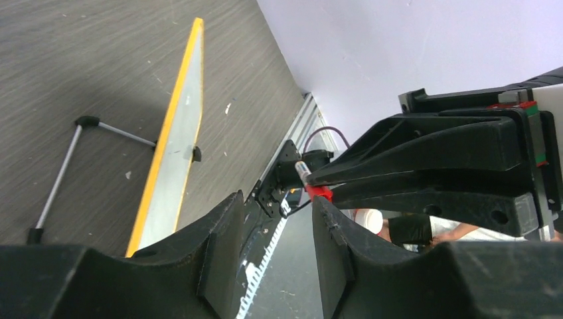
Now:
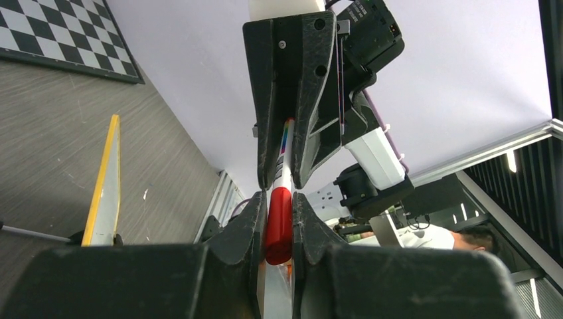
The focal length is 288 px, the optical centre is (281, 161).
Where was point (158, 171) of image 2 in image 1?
[243, 86]
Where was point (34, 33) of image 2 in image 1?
out of view
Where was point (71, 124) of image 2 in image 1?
[162, 24]
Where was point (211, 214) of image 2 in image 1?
[289, 138]
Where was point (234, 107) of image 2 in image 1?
[334, 21]
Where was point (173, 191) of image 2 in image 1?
[255, 109]
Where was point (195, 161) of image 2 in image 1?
[282, 79]
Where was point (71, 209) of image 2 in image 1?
[157, 114]
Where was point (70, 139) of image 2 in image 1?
[161, 40]
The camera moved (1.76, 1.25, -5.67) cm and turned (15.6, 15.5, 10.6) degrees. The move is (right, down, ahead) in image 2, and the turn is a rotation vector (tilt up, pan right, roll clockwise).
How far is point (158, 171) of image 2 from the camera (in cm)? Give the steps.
Same point in image 1: (243, 86)
Lens distortion: small
Without the rotation = (243, 86) rotated by (-15.6, -15.5, -10.6) degrees = (154, 179)
Disparity in y = 179 - 171 = 8 px, too small to triangulate
Estimated depth ~ 62.5 cm
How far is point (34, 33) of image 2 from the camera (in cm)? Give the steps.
Same point in image 1: out of view, so can't triangulate
Estimated depth ~ 45.3 cm
